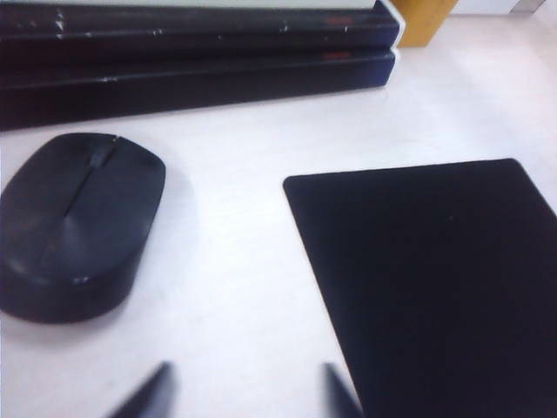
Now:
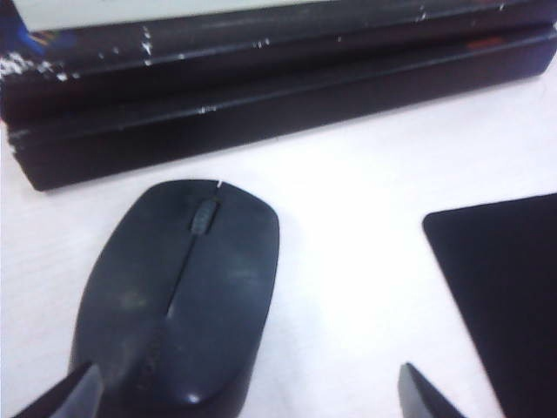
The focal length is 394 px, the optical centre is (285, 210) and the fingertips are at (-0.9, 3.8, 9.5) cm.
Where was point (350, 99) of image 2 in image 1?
[231, 86]
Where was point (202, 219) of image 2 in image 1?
[98, 157]
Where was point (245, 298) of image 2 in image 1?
[131, 215]
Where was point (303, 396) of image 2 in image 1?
[177, 296]
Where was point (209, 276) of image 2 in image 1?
[102, 196]
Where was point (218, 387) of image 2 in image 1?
[106, 269]
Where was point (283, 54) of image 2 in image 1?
[174, 44]
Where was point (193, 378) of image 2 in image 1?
[86, 261]
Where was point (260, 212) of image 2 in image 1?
[149, 159]
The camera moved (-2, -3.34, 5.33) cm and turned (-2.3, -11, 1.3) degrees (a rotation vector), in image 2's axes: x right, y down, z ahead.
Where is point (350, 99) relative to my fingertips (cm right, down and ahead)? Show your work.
Match in image 1: (231, 86)
Lens distortion: small
With the camera's turn undone = (231, 86) rotated by (2.3, 11, -1.3) degrees = (304, 70)
Shift in x = 304 - 350 = -46 px
Pixels from centre = 304 - 285 = 19 px
Depth = (focal length * move right - pixels from centre * move ahead) / shift = (394 * (-2) - 19 * 5.33) / (-46) = (-788 - 101.27) / (-46) = -889.27 / (-46) = 19.3 cm
Right of the camera = (x - centre x) * depth / focal length = (350 - 285) * 19.3 / 394 = 3.2 cm
Down from the camera = (y - centre y) * depth / focal length = (99 - 210) * 19.3 / 394 = -5.4 cm
From the fingertips = (right, down, depth) - fingertips = (3.2, -5.4, 19.3) - (-0.9, 3.8, 9.5) = (4.1, -9.2, 9.8) cm
Between the fingers? no
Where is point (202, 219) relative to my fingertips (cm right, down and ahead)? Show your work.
Match in image 1: (98, 157)
Lens distortion: small
With the camera's turn undone = (98, 157) rotated by (2.3, 11, -1.3) degrees = (182, 148)
Shift in y = 148 - 219 = -71 px
Pixels from centre = 148 - 210 = -62 px
Depth = (focal length * move down - pixels from centre * move ahead) / shift = (394 * (-3.34) - (-62) * 5.33) / (-71) = (-1315.96 - (-330.46)) / (-71) = -985.5 / (-71) = 13.9 cm
Right of the camera = (x - centre x) * depth / focal length = (202 - 285) * 13.9 / 394 = -2.9 cm
Down from the camera = (y - centre y) * depth / focal length = (219 - 210) * 13.9 / 394 = 0.3 cm
From the fingertips = (right, down, depth) - fingertips = (-2.9, 0.3, 13.9) - (-0.9, 3.8, 9.5) = (-2.0, -3.5, 4.4) cm
Between the fingers? no
